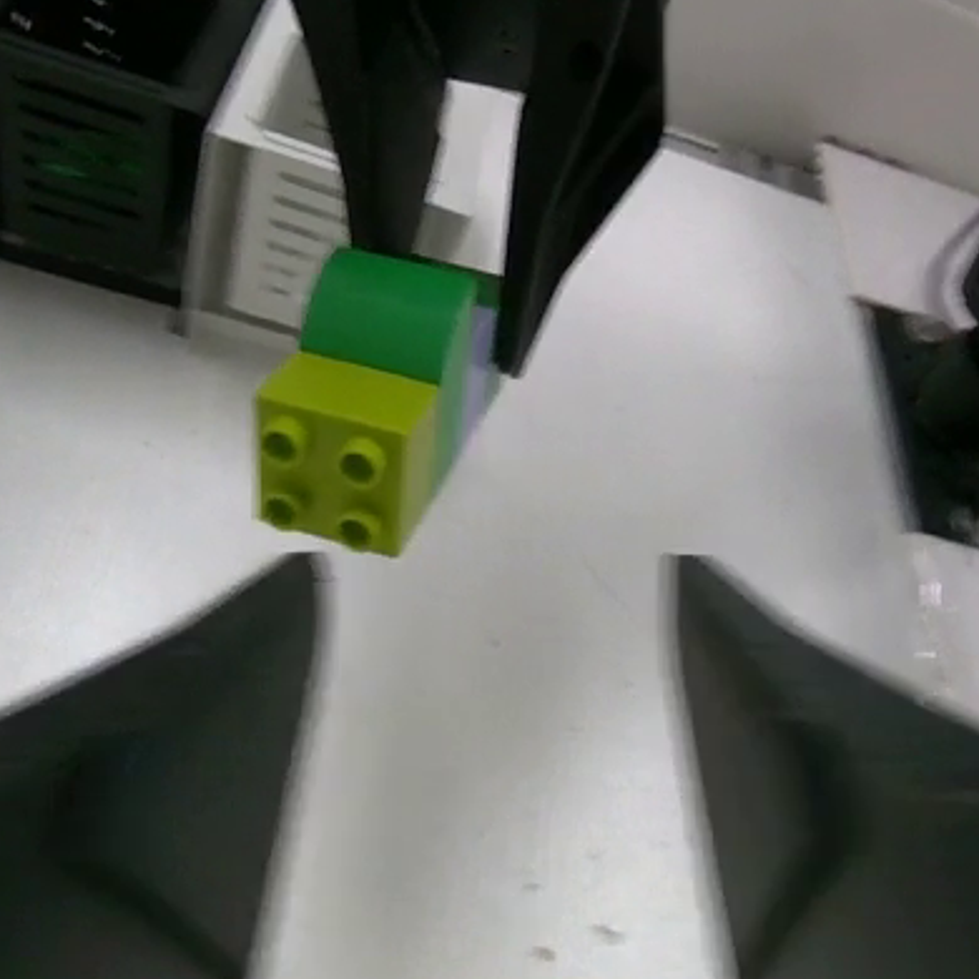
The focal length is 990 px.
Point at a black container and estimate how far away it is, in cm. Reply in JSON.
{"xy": [106, 139], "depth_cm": 40.7}
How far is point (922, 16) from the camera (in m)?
0.744
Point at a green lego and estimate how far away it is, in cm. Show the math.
Location: (347, 435)
Endpoints: (324, 536), (363, 368)
Apparent span = sqrt((363 - 324)^2 + (536 - 368)^2) = 172 px
True span: about 3.5 cm
Distance from the camera = focal length * true span / apparent span = 990 * 3.5 / 172 = 20.1 cm
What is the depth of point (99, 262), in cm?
47.0
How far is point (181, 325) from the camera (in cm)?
48.7
